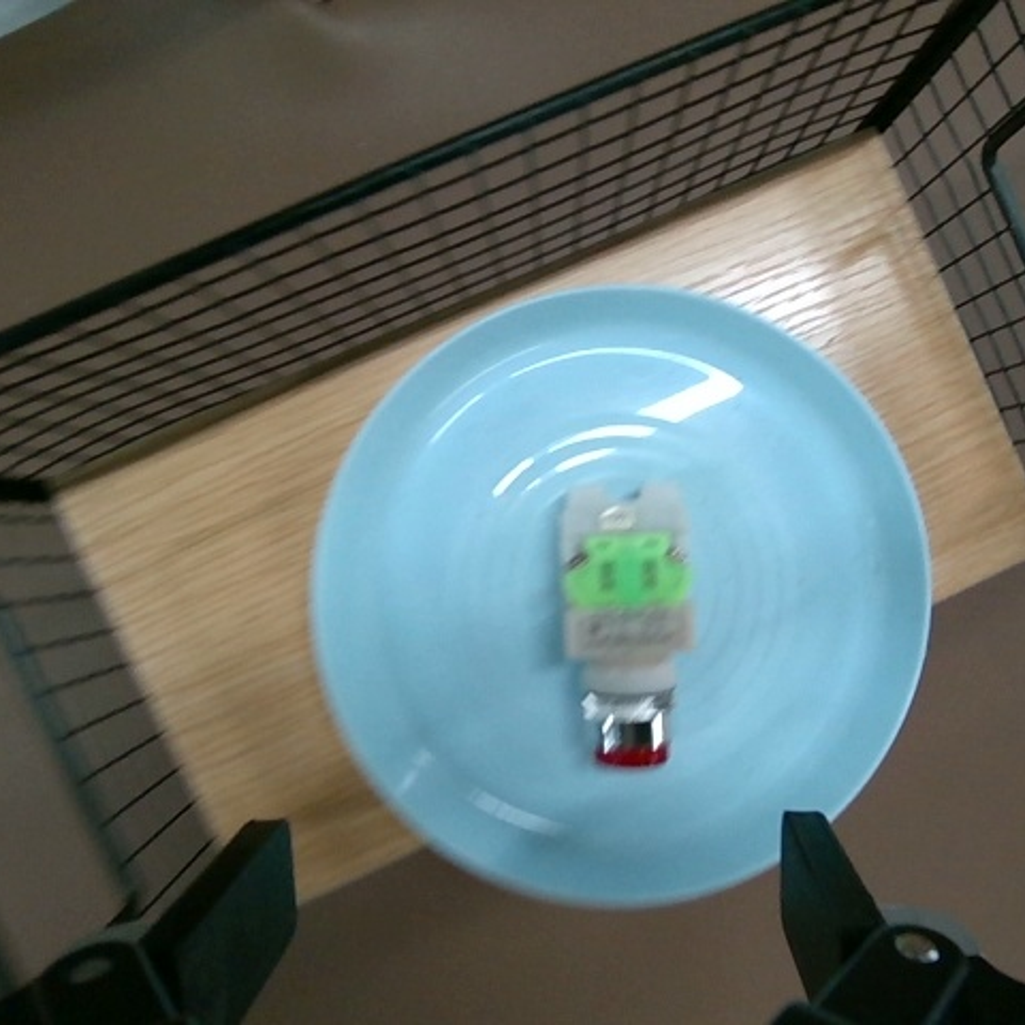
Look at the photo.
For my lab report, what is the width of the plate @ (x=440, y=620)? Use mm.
185 millimetres
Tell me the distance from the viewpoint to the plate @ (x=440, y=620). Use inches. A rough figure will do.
10 inches
